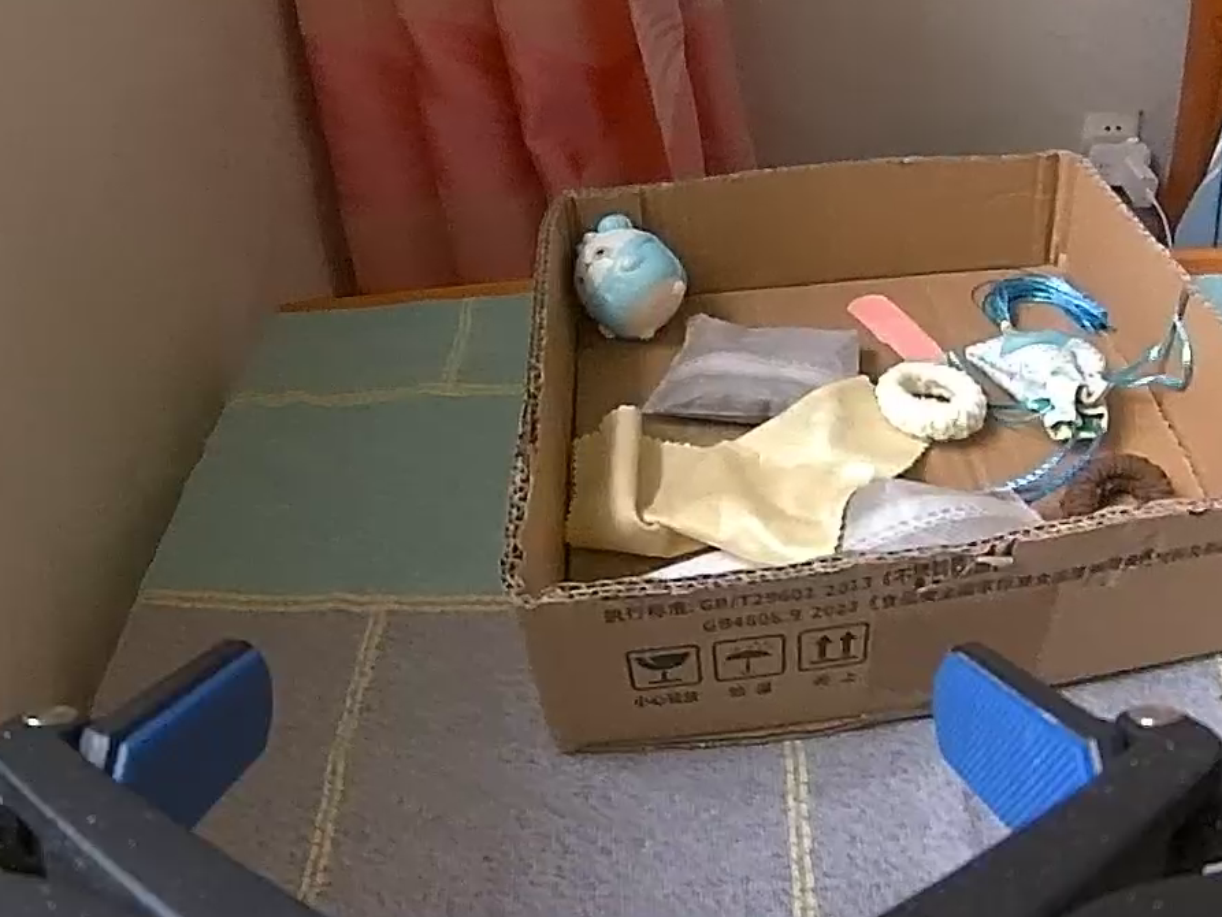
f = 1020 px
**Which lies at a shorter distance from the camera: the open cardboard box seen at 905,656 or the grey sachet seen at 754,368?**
The open cardboard box.

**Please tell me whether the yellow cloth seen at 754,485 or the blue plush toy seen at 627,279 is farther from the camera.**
The blue plush toy.

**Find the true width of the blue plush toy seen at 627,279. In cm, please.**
5.5 centimeters.

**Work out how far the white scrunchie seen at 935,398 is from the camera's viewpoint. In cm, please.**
39.3 centimeters.

